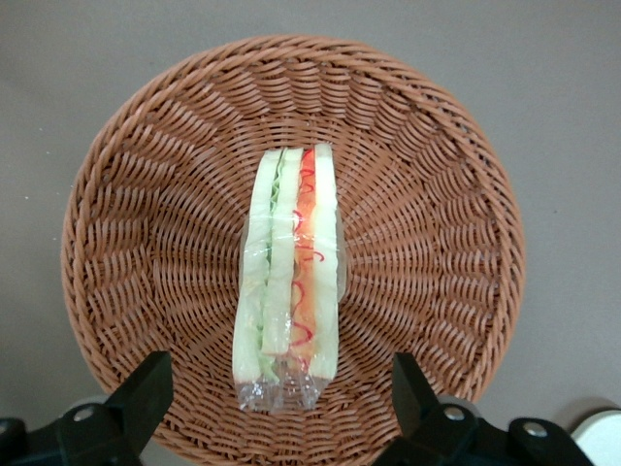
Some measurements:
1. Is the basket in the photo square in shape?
No, the basket is round.
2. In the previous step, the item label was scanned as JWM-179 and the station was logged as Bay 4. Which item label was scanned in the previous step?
JWM-179
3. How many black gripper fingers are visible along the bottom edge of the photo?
Two
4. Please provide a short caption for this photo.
Wrapped sandwich in a round wicker basket
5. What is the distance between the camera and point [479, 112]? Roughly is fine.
In camera coordinates, point [479, 112] has a depth of 276 millimetres.
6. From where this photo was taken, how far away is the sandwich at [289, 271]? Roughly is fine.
The sandwich at [289, 271] is at a depth of 189 millimetres.
